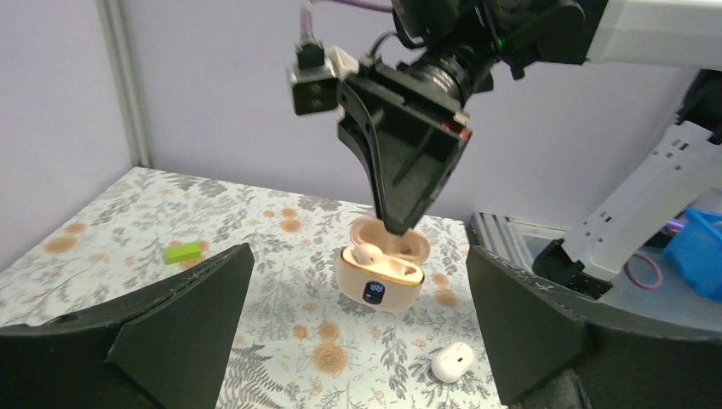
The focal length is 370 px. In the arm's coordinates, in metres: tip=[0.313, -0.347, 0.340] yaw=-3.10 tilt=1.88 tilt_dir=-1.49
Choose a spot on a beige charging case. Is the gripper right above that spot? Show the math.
Beige charging case: at (382, 285)
Spot straight below the gripper: below the image
Error right in the image ≈ 0.022 m
Error up in the image ≈ 0.044 m
Image right, in the arm's axes = (cos(yaw), sin(yaw)) = (cos(-3.10), sin(-3.10)) = (-0.999, -0.042)
Image up, in the arm's axes = (-sin(yaw), cos(yaw)) = (0.042, -0.999)
Move = error right × image right + error up × image up = 0.022 × (-0.999, -0.042) + 0.044 × (0.042, -0.999) = (-0.020, -0.045) m
Target = tip + move = (0.313, -0.347) + (-0.020, -0.045) = (0.293, -0.392) m
Length of the move = √((-0.020)² + (-0.045)²) = 0.049 m
Lined up (within 0.02 m)? 0.049 ≥ 0.02, so no
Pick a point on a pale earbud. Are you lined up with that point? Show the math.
Pale earbud: at (369, 256)
Spot straight below the gripper: below the image
Error right in the image ≈ 0.012 m
Error up in the image ≈ 0.054 m
Image right, in the arm's axes = (cos(yaw), sin(yaw)) = (cos(-3.10), sin(-3.10)) = (-0.999, -0.042)
Image up, in the arm's axes = (-sin(yaw), cos(yaw)) = (0.042, -0.999)
Move = error right × image right + error up × image up = 0.012 × (-0.999, -0.042) + 0.054 × (0.042, -0.999) = (-0.010, -0.054) m
Target = tip + move = (0.313, -0.347) + (-0.010, -0.054) = (0.303, -0.401) m
Length of the move = √((-0.010)² + (-0.054)²) = 0.055 m
Lined up (within 0.02 m)? 0.055 ≥ 0.02, so no
